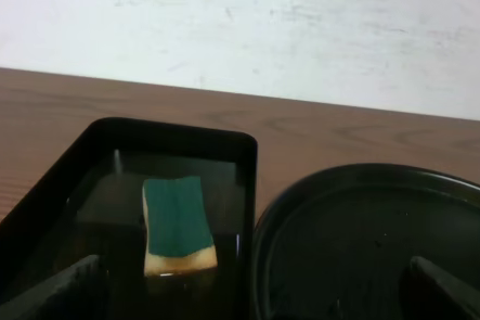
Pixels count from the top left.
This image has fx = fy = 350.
Prompt: Am I right that the sponge located at <181, 251> is wider than 10 cm?
Response: No.

